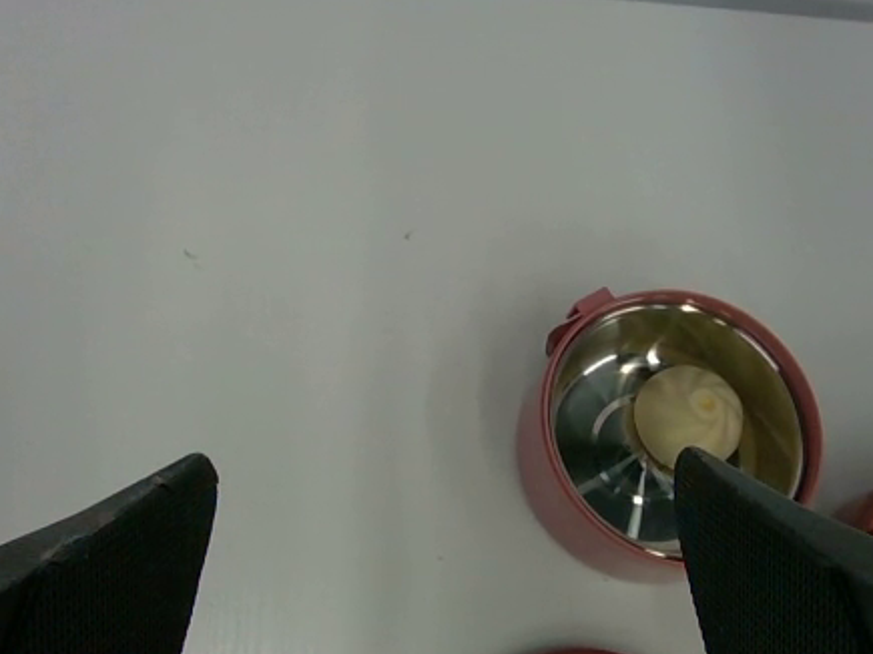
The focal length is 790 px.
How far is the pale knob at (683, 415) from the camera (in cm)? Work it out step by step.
Actual size ≈ 5.7 cm
Edge pixels: (634, 424), (741, 405)
Apparent size = sqrt((741 - 634)^2 + (424 - 405)^2) = 109 px
Depth = focal length * actual size / apparent size = 790 * 5.7 / 109 = 41.3 cm
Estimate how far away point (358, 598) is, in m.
0.404
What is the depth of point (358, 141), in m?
0.500
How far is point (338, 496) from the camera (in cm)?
42.1
